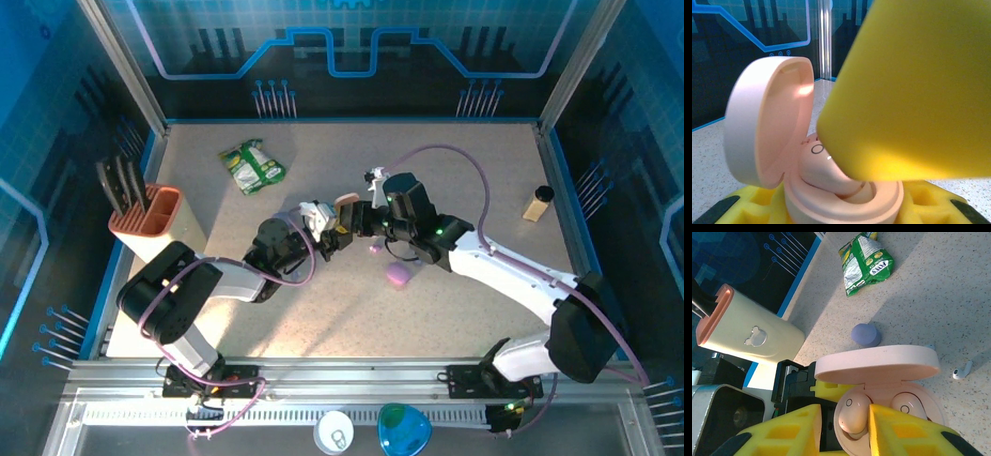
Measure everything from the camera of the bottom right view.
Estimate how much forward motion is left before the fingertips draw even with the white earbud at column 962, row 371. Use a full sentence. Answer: To be level with the white earbud at column 962, row 371, the gripper must still advance 13.4 cm.
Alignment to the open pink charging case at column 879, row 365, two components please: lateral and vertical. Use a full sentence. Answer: The in-plane displacement between the gripper axis and the open pink charging case at column 879, row 365 amounts to 1.3 cm right and 3.4 cm up.
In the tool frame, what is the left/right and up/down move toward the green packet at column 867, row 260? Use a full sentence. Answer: In the wrist camera view, aligning the jaws with the green packet at column 867, row 260 takes a move of 5.3 cm right and 6.4 cm up.
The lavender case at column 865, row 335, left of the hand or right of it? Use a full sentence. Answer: Aligning the TCP with the lavender case at column 865, row 335 requires a shift to the right.
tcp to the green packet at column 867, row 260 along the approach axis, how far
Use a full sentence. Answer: Along the tool axis, the green packet at column 867, row 260 sits beyond the tool tip by 38.1 cm.
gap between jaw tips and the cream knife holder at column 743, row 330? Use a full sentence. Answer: The Euclidean distance from the gripper fingertips to the cream knife holder at column 743, row 330 is 36.0 cm.
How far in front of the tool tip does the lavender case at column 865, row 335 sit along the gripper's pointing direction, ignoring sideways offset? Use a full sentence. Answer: The along-axis distance from the fingertips to the lavender case at column 865, row 335 works out to 24.5 cm.
